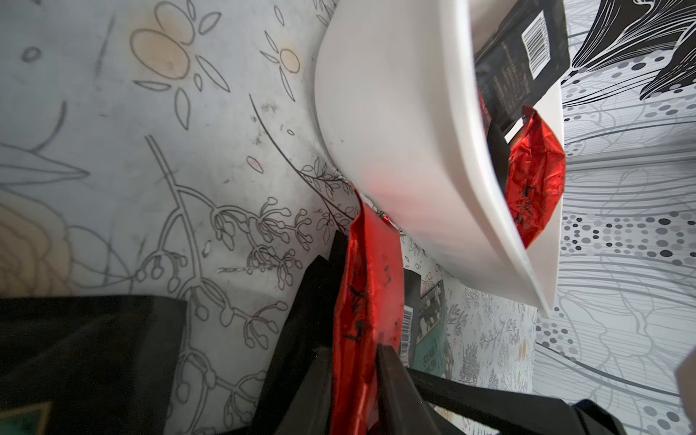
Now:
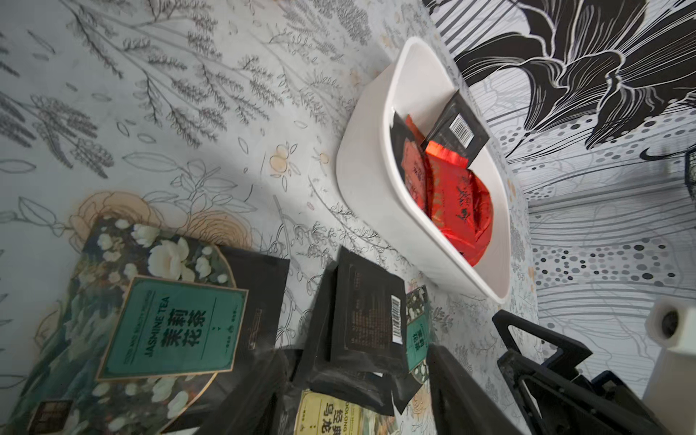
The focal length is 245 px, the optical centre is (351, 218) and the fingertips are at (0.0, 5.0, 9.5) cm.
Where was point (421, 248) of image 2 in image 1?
[464, 248]
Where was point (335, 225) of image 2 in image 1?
[310, 202]
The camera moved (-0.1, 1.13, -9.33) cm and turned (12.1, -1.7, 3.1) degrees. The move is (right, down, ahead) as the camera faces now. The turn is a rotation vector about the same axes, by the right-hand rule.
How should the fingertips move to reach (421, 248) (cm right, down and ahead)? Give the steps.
Same point in image 1: (464, 248)
Lens distortion: small
With the camera's turn undone = (464, 248) rotated by (-12.1, 1.7, -3.1) degrees = (482, 297)
Parallax in x = 482 − 421 = 61 px
Pixels from centre = 482 − 351 = 131 px
Depth = (focal length × move right − pixels from centre × move ahead) / parallax = (245 × (-0.1) − 131 × (-9.33)) / 61 = (-24.5 − (-1222.23)) / 61 = 1197.73 / 61 = 19.6 cm
Right of the camera ≈ 5.6 cm
Down from the camera ≈ 2.2 cm
Offset = (right, down, depth) − fingertips = (5.6, 2.2, 19.6) − (0.0, 5.0, 9.5) = (5.6, -2.8, 10.1) cm
Would closing now pinch that exact spot? no
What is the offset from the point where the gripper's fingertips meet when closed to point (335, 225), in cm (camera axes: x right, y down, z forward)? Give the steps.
Same point in image 1: (310, 202)
Lens distortion: small
With the camera's turn undone = (310, 202) rotated by (-12.1, 1.7, -3.1) degrees = (318, 256)
Parallax in y = 256 − 225 = 31 px
Pixels from centre = 256 − 218 = 38 px
Depth = (focal length × move down − pixels from centre × move ahead) / parallax = (245 × 1.13 − 38 × (-9.33)) / 31 = (276.85 − (-354.54)) / 31 = 631.39 / 31 = 20.4 cm
Right of the camera = (x − centre x) × depth / focal length = (335 − 351) × 20.4 / 245 = -1.3 cm
Down from the camera = (y − centre y) × depth / focal length = (225 − 218) × 20.4 / 245 = 0.6 cm
Offset = (right, down, depth) − fingertips = (-1.3, 0.6, 20.4) − (0.0, 5.0, 9.5) = (-1.3, -4.4, 10.9) cm
Would closing now pinch that exact spot? no
